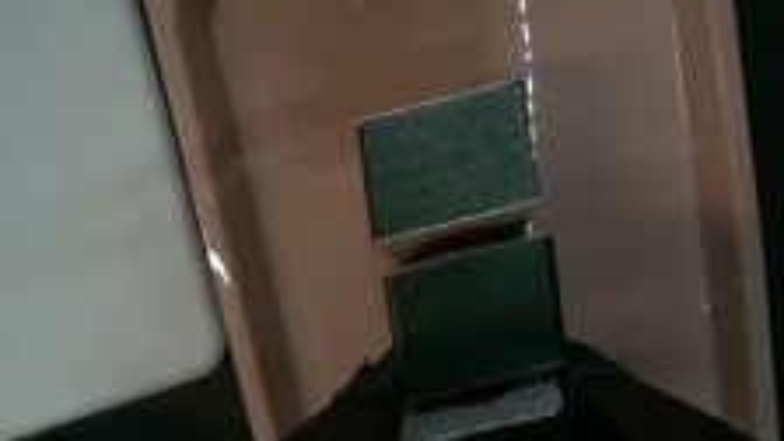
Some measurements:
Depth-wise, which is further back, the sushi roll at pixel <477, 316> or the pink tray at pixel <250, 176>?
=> The pink tray
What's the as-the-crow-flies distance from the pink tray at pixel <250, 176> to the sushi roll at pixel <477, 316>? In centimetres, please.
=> 9.1 cm
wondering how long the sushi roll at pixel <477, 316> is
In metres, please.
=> 0.032 m
